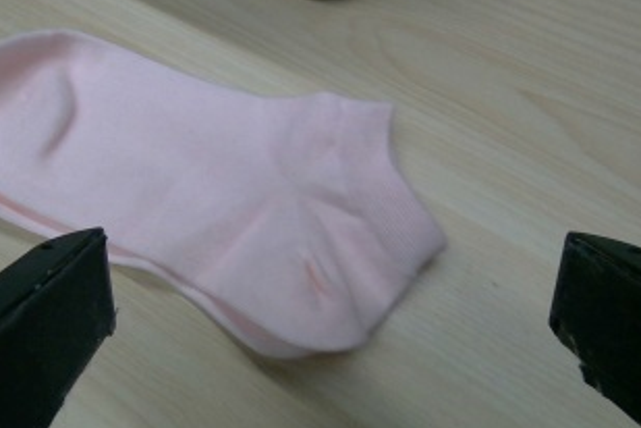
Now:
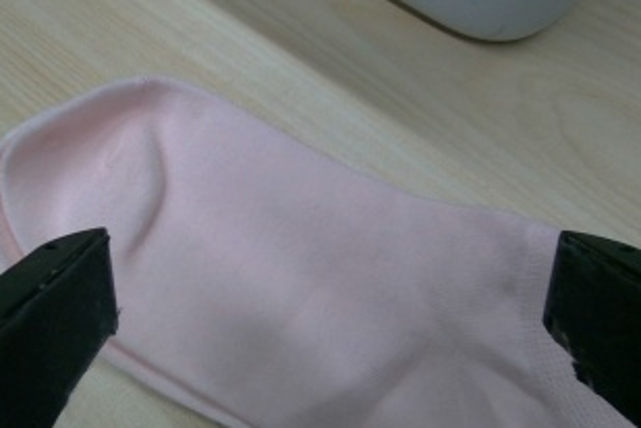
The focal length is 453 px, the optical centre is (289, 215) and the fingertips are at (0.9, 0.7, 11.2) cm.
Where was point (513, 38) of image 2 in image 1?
out of view
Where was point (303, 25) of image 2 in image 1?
out of view
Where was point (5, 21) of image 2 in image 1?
out of view
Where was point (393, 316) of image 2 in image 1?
[247, 173]
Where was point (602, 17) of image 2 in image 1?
out of view
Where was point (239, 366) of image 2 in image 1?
[130, 218]
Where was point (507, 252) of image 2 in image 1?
[328, 117]
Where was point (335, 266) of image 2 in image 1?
[206, 145]
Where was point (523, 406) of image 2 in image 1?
[347, 223]
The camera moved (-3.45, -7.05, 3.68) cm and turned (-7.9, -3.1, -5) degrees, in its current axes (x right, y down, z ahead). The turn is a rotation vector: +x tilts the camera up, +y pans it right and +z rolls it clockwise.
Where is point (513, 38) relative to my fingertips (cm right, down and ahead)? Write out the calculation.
Match in image 1: out of view, so can't triangulate
Estimated depth ≈ 16.0 cm
Right of the camera = (x − centre x) × depth / focal length = (513 − 289) × 16.0 / 453 = 7.9 cm
Down from the camera = (y − centre y) × depth / focal length = (38 − 215) × 16.0 / 453 = -6.3 cm
Offset = (right, down, depth) − fingertips = (7.9, -6.3, 16.0) − (0.9, 0.7, 11.2) = (7.0, -7.0, 4.8) cm
Between the fingers? no
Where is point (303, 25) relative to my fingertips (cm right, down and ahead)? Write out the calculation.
Match in image 1: out of view, so can't triangulate
Estimated depth ≈ 17.3 cm
Right of the camera = (x − centre x) × depth / focal length = (303 − 289) × 17.3 / 453 = 0.5 cm
Down from the camera = (y − centre y) × depth / focal length = (25 − 215) × 17.3 / 453 = -7.3 cm
Offset = (right, down, depth) − fingertips = (0.5, -7.3, 17.3) − (0.9, 0.7, 11.2) = (-0.4, -8.0, 6.1) cm
Between the fingers? no
